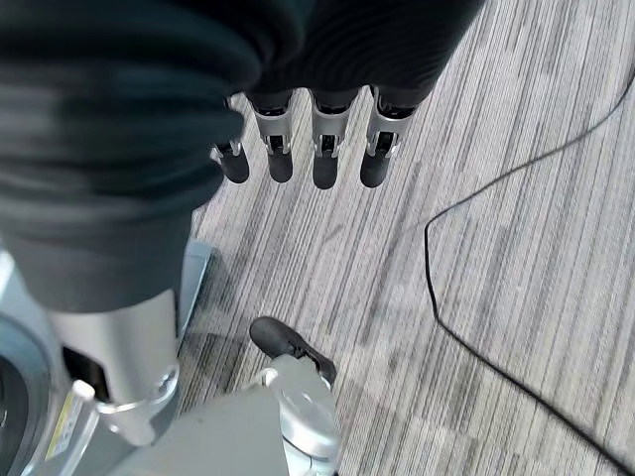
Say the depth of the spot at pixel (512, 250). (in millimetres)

574 millimetres.

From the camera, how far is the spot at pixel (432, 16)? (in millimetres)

67 millimetres.

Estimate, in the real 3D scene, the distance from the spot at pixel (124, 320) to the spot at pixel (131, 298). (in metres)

0.005 metres.

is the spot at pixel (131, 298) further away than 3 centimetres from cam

Yep.

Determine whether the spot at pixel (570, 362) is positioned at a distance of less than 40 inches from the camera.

Yep.

